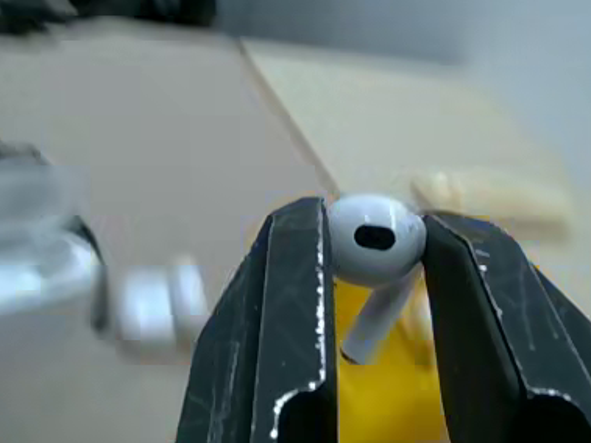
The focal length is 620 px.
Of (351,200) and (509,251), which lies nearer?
(509,251)

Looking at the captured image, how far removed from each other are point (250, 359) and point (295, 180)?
484 mm

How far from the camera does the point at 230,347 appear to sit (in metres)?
0.064

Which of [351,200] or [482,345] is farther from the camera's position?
[351,200]

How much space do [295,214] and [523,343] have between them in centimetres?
3.7

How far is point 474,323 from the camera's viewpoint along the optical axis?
0.225ft

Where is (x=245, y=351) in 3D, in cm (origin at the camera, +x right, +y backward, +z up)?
(-0.5, -6.3, -1.3)

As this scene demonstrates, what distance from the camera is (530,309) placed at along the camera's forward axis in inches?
2.60

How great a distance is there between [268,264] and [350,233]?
2.4cm

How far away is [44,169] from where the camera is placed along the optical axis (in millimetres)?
174

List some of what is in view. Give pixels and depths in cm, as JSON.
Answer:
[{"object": "earbuds", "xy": [375, 245], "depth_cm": 9.5}]

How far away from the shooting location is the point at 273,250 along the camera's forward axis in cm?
7.6

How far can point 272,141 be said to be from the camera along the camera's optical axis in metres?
0.581

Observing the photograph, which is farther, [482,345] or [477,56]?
[477,56]

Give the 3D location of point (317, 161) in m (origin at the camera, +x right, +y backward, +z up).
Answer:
(0.021, -0.577, 0.057)

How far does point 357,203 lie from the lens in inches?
3.78

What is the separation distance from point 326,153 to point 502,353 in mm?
538

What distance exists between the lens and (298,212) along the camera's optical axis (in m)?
0.087
